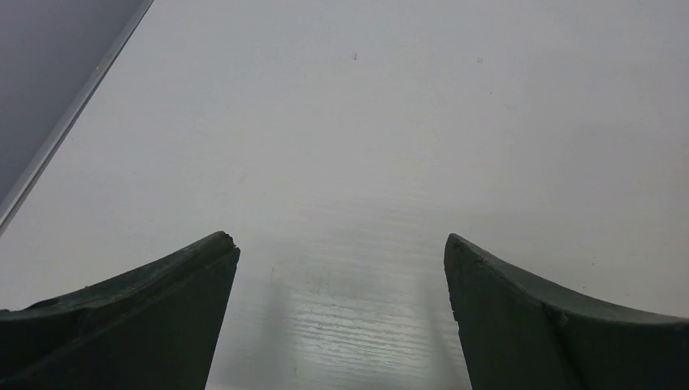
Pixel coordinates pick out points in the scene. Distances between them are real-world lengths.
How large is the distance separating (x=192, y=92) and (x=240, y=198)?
0.333ft

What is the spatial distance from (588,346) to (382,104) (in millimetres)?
202

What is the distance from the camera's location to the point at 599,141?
214mm

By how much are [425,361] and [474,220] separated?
7.9 centimetres

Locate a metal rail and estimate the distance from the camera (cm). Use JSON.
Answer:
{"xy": [65, 130], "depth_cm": 25.3}

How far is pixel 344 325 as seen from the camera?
17.5cm

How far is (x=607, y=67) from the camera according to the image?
24.0 centimetres

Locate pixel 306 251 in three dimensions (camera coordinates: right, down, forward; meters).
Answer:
(-0.024, 0.029, 0.195)

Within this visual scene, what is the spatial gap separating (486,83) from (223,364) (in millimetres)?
234

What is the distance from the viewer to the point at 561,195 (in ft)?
0.654

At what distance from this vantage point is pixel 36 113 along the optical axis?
269mm

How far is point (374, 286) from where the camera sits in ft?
0.601

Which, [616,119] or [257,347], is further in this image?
[616,119]

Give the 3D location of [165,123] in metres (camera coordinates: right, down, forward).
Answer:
(-0.128, -0.053, 0.244)

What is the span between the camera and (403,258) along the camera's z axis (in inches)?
7.44

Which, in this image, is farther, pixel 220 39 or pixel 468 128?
pixel 220 39

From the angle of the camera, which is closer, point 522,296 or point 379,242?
point 522,296

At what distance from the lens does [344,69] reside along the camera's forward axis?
0.843 feet
